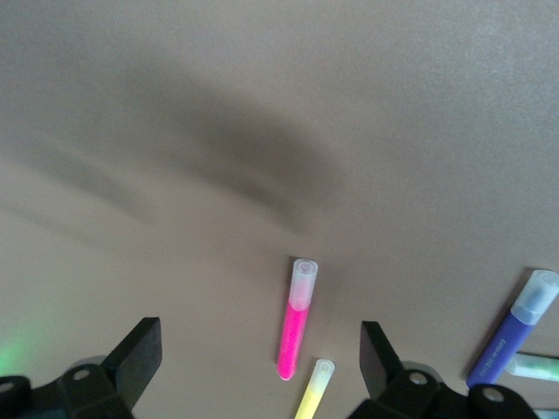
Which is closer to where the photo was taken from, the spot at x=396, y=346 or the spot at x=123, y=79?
The spot at x=123, y=79.
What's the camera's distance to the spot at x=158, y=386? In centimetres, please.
34.6cm.
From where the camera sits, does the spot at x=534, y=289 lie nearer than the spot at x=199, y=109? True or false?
False.
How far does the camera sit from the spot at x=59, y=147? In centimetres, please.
19.3cm.
